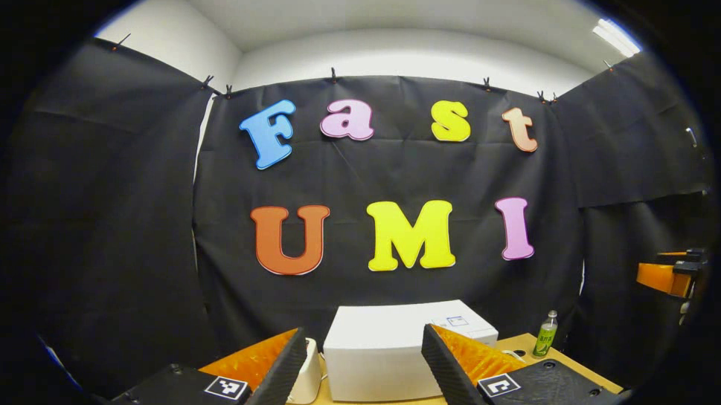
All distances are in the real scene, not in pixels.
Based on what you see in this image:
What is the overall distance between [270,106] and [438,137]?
745 mm

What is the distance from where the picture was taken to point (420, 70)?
103.1cm

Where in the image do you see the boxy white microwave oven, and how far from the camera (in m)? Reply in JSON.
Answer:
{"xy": [388, 355], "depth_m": 0.381}

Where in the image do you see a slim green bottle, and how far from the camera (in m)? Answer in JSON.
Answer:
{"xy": [545, 334], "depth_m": 0.442}

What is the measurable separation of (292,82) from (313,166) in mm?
516

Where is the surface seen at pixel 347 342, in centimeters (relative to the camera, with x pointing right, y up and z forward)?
(-3.0, -32.5, 41.2)

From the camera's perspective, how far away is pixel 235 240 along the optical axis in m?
0.815

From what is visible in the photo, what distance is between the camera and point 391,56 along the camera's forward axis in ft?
3.483

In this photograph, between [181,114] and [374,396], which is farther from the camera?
[181,114]

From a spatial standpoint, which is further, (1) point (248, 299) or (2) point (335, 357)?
(1) point (248, 299)

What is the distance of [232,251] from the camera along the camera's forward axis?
0.801 m

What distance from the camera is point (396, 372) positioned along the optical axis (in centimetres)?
37.6

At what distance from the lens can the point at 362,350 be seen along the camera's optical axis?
1.261 ft

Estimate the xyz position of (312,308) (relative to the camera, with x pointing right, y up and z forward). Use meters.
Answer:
(-0.182, -0.441, 0.792)

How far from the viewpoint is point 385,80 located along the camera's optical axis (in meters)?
0.982

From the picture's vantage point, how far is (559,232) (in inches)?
29.74

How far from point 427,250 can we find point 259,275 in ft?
2.135

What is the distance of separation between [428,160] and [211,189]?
0.887m
